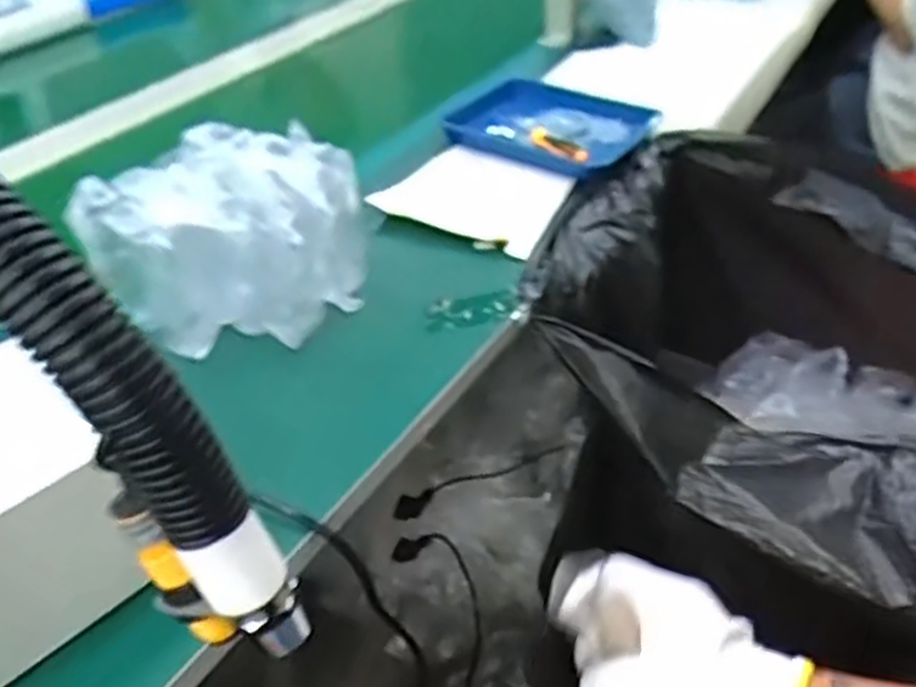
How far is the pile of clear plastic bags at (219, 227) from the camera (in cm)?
66.8
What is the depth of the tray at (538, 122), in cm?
92.7
